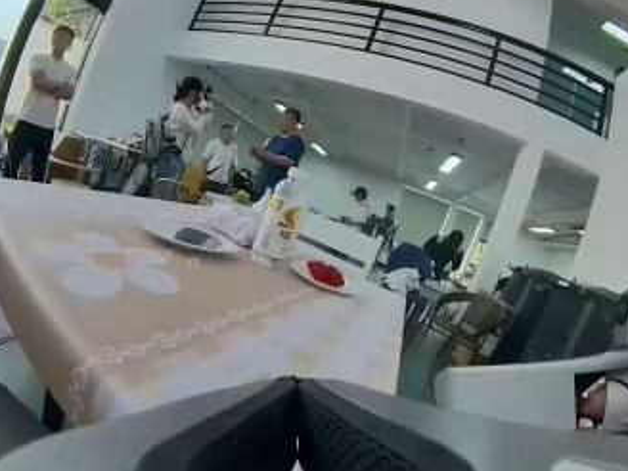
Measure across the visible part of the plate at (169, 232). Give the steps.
True size ≈ 16.6 cm
Edge pixels: (143, 228), (235, 246)
Size in pixels = √((235 - 143)² + (246 - 228)²) = 94 px
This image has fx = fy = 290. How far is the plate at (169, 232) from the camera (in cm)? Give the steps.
Distance = focal length × true size / size in pixels = 290 × 16.6 / 94 = 51.2 cm
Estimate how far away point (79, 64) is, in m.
3.071
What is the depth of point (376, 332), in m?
0.419
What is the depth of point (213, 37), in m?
3.893
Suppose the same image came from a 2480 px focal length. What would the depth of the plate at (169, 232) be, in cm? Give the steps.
Distance = focal length × true size / size in pixels = 2480 × 16.6 / 94 = 438.0 cm
